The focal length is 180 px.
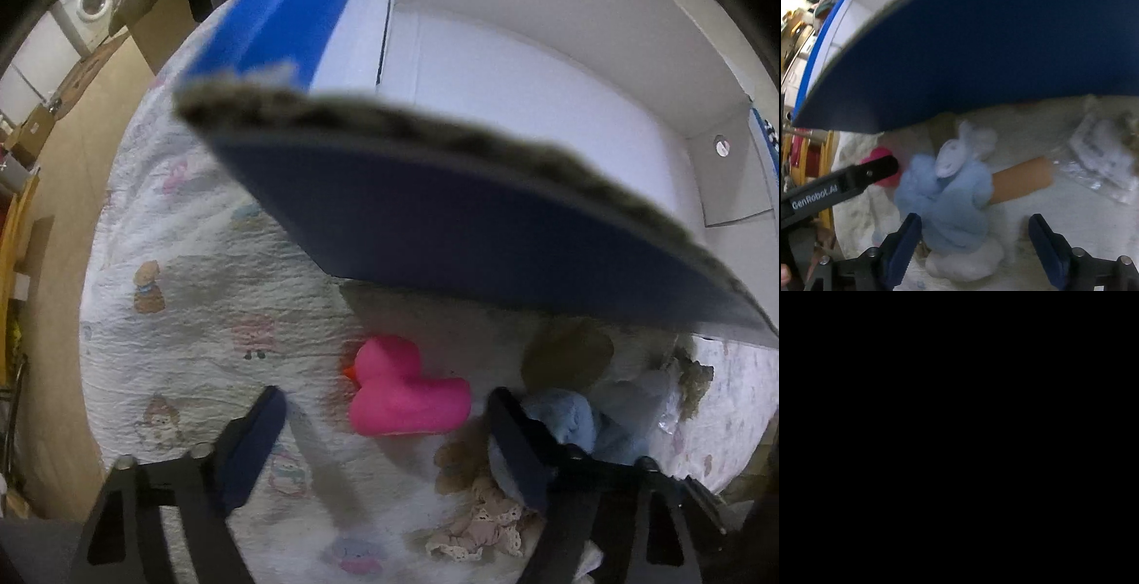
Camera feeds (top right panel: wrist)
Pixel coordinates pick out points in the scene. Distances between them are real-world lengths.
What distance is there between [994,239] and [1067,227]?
5.3cm

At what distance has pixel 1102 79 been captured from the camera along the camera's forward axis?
0.073m

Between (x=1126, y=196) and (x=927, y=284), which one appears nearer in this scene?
(x=1126, y=196)

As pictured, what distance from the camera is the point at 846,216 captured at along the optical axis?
0.733ft

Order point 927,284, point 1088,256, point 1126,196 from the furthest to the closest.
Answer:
1. point 927,284
2. point 1126,196
3. point 1088,256

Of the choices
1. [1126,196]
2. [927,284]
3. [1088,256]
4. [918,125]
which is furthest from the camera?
[918,125]

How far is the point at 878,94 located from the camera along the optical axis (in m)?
0.093

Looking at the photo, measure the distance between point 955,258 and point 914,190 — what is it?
57mm

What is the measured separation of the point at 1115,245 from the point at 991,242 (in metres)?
0.093

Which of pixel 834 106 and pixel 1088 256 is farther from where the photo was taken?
pixel 834 106

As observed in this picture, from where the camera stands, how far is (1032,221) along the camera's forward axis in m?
0.095

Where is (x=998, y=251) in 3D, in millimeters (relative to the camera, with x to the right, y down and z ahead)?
(25, 71, 104)

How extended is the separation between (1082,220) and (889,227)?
0.613 ft

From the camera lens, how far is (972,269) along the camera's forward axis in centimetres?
9.5

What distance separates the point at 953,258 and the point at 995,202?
53 millimetres

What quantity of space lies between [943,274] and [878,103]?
0.126 meters

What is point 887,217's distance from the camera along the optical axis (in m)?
0.179

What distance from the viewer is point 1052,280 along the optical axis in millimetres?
56

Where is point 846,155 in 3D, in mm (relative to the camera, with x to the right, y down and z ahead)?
(-182, 10, 246)

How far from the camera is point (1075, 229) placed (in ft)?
0.306

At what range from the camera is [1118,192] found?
0.083 meters

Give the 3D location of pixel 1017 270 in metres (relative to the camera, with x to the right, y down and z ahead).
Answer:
(0.041, 0.092, 0.103)

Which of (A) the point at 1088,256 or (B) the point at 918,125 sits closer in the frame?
(A) the point at 1088,256
